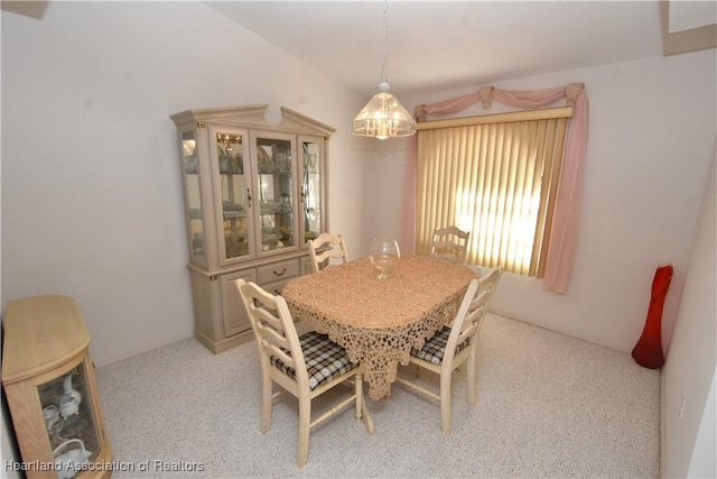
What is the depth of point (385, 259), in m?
2.051
